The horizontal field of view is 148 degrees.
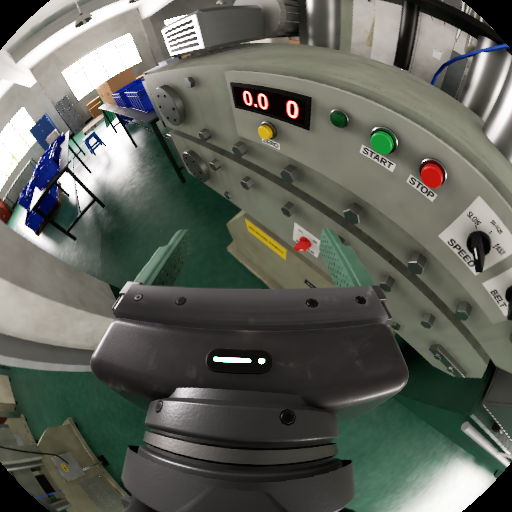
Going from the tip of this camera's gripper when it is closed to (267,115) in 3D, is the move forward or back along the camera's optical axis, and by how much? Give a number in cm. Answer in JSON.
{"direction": "forward", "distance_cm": 7.3}

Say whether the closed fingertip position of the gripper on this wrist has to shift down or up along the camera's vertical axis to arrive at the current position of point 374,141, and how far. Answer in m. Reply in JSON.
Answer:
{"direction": "up", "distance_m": 0.099}

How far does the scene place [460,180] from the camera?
0.10m

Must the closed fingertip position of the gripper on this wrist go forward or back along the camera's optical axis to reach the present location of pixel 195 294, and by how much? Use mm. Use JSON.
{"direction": "back", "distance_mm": 87}

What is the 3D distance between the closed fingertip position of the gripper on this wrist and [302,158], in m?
0.18

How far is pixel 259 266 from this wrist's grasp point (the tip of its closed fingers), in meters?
1.11

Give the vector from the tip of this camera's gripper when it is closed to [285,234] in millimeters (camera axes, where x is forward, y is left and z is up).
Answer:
(367, -81, 44)

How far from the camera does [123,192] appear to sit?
1995mm

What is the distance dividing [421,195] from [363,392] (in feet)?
0.72

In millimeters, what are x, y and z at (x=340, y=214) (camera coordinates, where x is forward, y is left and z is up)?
(306, -141, 69)

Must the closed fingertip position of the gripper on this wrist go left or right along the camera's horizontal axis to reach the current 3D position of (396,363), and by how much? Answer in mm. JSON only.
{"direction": "right", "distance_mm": 45}

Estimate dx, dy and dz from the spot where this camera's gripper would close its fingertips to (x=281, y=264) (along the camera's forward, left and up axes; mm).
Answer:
(733, -117, -53)

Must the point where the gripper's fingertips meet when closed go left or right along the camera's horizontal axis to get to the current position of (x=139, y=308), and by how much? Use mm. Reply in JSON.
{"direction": "left", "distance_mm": 46}

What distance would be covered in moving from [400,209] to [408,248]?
0.240 ft

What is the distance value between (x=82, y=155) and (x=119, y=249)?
4.00 meters

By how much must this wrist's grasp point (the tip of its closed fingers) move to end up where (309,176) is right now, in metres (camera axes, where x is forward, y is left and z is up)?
(0.131, -0.087, 0.114)

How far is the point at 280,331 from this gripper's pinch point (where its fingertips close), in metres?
0.11

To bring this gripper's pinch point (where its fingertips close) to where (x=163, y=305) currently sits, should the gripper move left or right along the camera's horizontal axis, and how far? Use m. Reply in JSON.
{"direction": "left", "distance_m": 0.035}

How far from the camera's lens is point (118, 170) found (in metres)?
2.26

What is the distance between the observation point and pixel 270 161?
336mm
